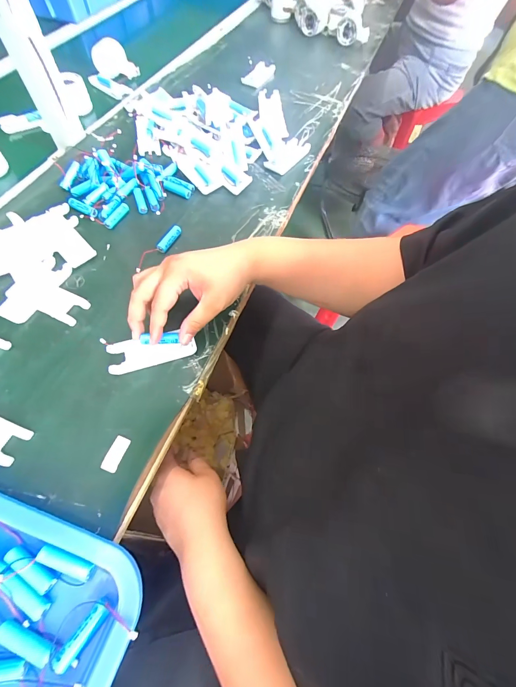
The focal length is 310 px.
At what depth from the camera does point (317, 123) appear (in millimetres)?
655

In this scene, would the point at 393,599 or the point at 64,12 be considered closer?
the point at 393,599

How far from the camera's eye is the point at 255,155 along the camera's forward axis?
0.58 meters

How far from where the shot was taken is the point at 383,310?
0.29 m

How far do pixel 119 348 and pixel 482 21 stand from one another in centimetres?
165.2

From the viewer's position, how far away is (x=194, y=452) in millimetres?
751

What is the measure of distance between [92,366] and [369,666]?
0.37 metres

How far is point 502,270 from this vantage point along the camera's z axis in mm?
198

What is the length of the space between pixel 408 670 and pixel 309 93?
0.94m

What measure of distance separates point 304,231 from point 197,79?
3.180 ft

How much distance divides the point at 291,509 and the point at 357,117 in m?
1.54

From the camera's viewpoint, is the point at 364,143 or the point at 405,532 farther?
the point at 364,143

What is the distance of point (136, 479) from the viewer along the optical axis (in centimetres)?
31.9

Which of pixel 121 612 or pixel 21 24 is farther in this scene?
pixel 21 24

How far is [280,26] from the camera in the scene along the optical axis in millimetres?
897

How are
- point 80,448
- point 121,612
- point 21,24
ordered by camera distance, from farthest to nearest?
point 21,24
point 80,448
point 121,612

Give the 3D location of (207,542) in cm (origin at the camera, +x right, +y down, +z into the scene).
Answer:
(-5.2, 20.3, 31.1)

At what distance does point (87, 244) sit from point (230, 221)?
0.22 meters

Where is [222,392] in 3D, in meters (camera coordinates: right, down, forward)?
(-0.103, 0.142, 0.873)

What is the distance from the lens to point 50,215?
1.530 ft

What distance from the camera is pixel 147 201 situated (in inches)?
19.79

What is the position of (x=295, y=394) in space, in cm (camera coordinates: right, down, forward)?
(4.1, 5.6, 33.3)

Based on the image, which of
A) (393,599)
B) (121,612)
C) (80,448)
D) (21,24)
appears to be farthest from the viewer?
(21,24)
